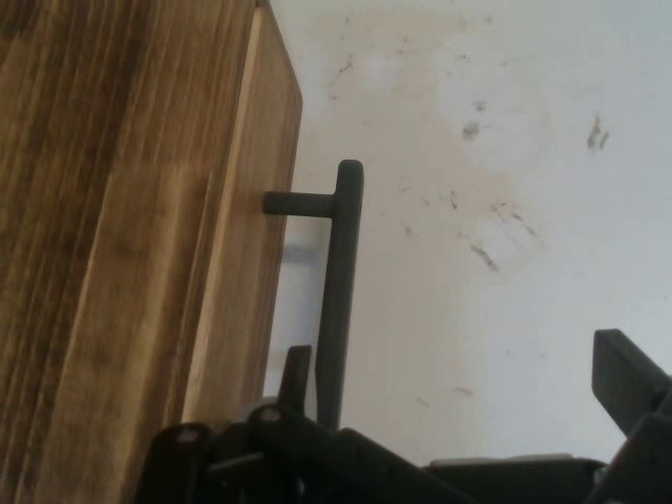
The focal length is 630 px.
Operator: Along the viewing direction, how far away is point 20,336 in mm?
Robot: approximately 277 millimeters
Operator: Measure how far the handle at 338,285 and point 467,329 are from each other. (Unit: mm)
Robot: approximately 102 millimeters
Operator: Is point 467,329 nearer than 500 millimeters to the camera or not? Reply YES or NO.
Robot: YES
